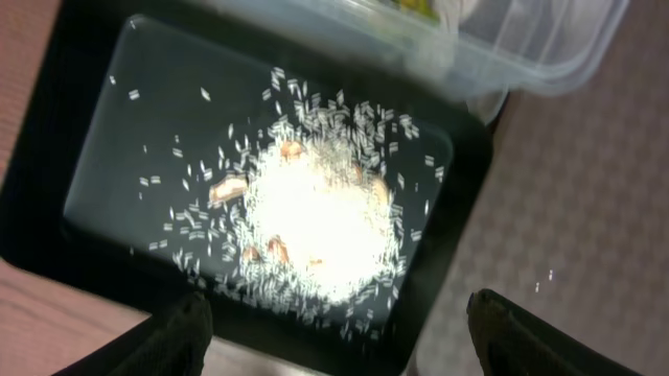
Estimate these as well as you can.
- For alignment with the shallow black rectangular tray seen at (142, 283), would you move the gripper left or right?
= left
- How far should I advance the hand so its fingertips are level with the shallow black rectangular tray seen at (142, 283)? Measure in cm. Round it. Number only.
= 11
